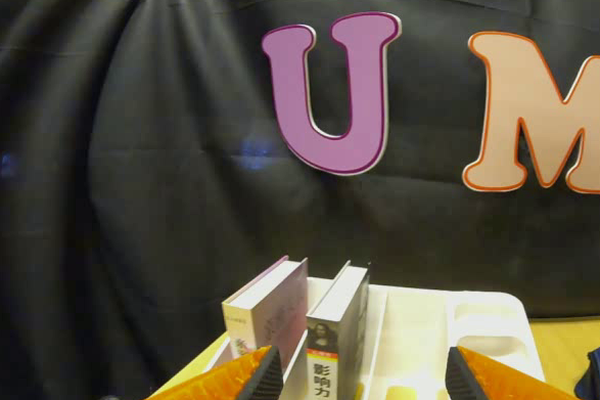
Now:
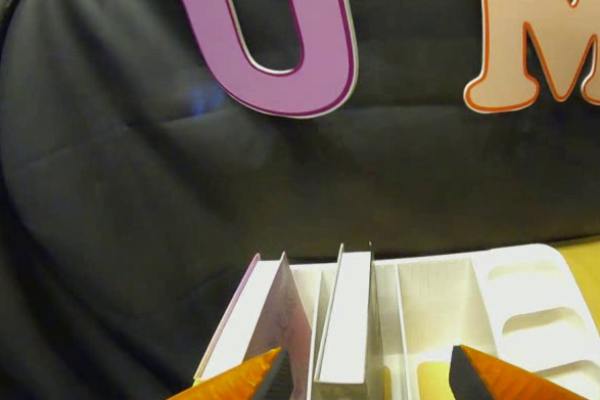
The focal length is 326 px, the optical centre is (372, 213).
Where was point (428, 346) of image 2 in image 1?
[398, 372]
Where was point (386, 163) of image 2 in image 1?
[397, 222]
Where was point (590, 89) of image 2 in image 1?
[574, 178]
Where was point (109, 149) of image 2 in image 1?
[183, 164]
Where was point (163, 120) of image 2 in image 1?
[232, 152]
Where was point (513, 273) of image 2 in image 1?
[478, 314]
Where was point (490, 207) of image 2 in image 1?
[478, 273]
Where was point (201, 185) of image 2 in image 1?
[247, 213]
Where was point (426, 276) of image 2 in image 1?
[408, 309]
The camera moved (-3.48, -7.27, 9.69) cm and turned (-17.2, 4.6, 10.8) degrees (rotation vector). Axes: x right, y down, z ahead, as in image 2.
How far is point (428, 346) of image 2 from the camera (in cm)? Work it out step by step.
Match in image 1: (398, 372)
Lens distortion: too large to triangulate
Depth by eye ~ 39.4 cm
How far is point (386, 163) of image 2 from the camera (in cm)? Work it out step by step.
Match in image 1: (397, 222)
Lens distortion: too large to triangulate
Depth by eye ~ 44.2 cm
